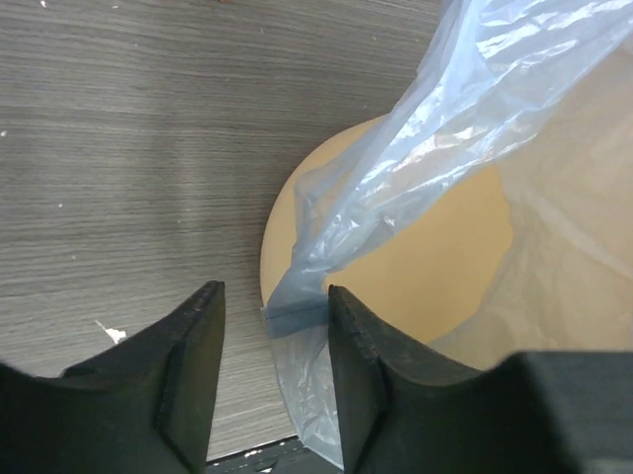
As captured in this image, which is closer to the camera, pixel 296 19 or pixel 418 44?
pixel 296 19

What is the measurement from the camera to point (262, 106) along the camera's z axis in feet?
0.95

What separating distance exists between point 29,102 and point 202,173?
0.10 metres

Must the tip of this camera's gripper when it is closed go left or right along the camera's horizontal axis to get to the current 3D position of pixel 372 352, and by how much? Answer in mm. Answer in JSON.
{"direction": "right", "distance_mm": 26}

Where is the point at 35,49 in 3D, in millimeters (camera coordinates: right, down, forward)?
(-150, -100, 216)

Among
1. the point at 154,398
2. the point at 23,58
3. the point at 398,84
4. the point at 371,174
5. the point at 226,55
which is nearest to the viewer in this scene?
the point at 154,398

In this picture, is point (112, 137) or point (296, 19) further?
point (296, 19)

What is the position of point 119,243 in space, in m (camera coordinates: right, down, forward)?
(-0.118, 0.004, 0.247)

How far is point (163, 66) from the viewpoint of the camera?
0.25 m

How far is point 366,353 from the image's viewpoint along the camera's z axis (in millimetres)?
85

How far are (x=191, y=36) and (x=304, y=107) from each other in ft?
0.29

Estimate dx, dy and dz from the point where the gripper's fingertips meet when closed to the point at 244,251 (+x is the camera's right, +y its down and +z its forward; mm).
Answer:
(-35, -9, 143)

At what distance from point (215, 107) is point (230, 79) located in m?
0.02

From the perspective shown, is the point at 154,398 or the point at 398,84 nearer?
the point at 154,398

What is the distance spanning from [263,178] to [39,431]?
264 mm

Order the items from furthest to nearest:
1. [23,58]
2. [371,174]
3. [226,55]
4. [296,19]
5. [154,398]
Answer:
1. [296,19]
2. [226,55]
3. [23,58]
4. [371,174]
5. [154,398]

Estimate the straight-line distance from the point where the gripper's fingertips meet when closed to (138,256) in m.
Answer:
0.14

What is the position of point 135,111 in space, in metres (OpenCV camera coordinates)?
(-0.108, -0.075, 0.245)

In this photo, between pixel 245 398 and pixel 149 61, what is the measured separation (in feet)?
0.76

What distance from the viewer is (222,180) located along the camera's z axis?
0.913 feet

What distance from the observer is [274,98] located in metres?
0.29

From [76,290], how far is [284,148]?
163 mm

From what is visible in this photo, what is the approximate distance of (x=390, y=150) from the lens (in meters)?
0.13

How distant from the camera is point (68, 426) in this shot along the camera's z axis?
4.4cm

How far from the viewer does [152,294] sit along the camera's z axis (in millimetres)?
260

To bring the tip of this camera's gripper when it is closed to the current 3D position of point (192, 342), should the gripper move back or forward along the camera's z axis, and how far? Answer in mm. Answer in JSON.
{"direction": "back", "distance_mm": 58}

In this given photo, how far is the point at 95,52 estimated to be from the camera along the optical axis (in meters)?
0.23
